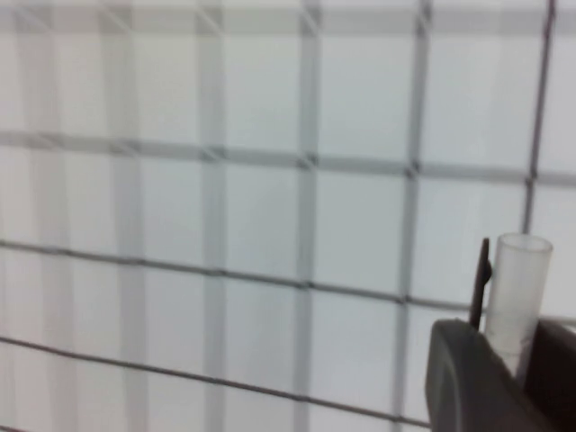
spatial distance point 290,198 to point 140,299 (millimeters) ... 105
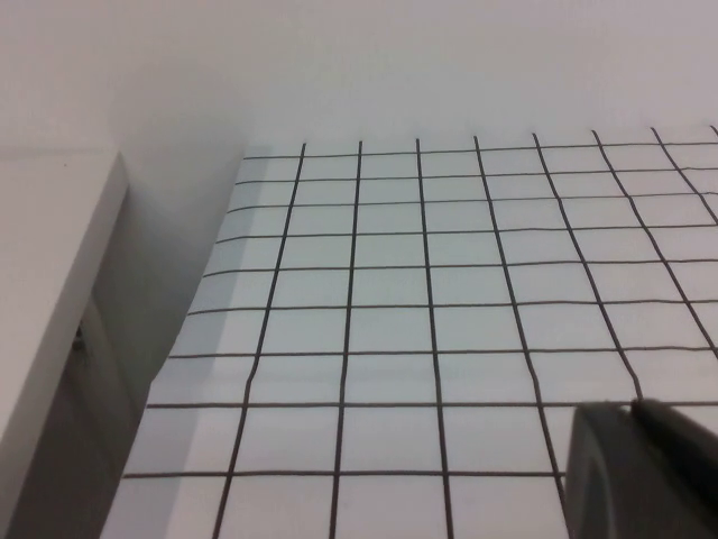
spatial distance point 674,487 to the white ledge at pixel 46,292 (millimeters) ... 429
